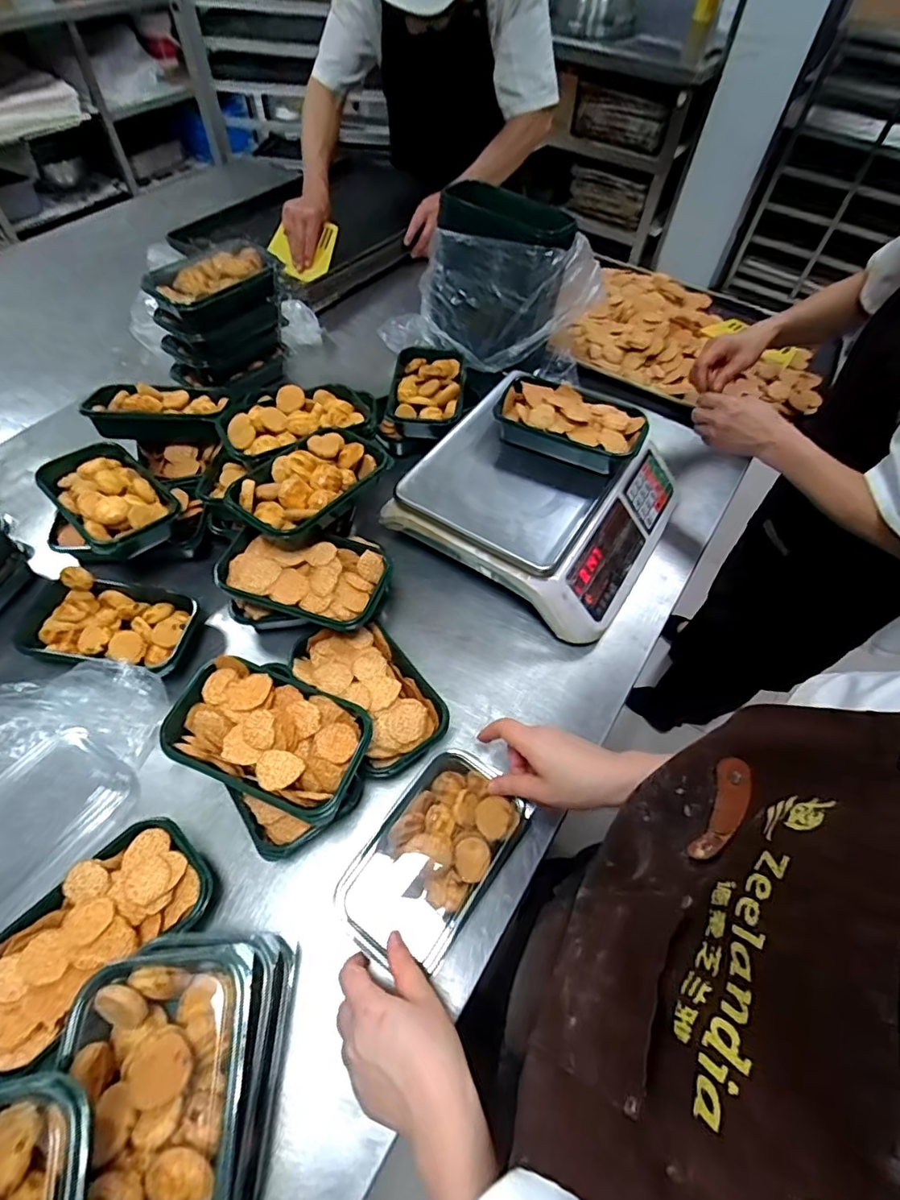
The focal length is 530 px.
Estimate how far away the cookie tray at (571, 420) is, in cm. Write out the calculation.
Edges: (499, 401), (638, 450)
Physical span ≈ 19.5 cm
Span in pixels = √((638 - 499)² + (450 - 401)²) = 147 px
Depth = focal length × physical span / span in pixels = 530 × 19.5 / 147 = 70.3 cm
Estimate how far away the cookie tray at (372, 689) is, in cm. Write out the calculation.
Edges: (321, 629), (417, 760)
Physical span ≈ 18.4 cm
Span in pixels = √((417 - 321)² + (760 - 629)²) = 162 px
Depth = focal length × physical span / span in pixels = 530 × 18.4 / 162 = 60.2 cm
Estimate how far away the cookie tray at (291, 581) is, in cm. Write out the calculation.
Edges: (215, 578), (390, 583)
Physical span ≈ 20.6 cm
Span in pixels = √((390 - 215)² + (583 - 578)²) = 175 px
Depth = focal length × physical span / span in pixels = 530 × 20.6 / 175 = 62.4 cm
